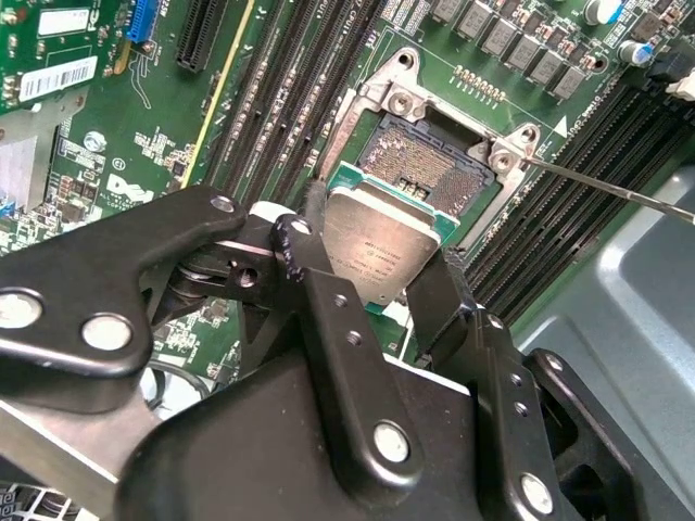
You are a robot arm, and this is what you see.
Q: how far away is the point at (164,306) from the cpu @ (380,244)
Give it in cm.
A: 7.5 centimeters
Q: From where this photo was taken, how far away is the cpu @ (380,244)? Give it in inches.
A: 5.8 inches
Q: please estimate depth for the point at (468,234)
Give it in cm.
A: 18.8 centimeters
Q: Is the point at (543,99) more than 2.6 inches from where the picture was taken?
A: yes
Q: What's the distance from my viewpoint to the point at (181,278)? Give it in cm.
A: 9.8 centimeters
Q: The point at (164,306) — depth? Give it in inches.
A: 3.8 inches
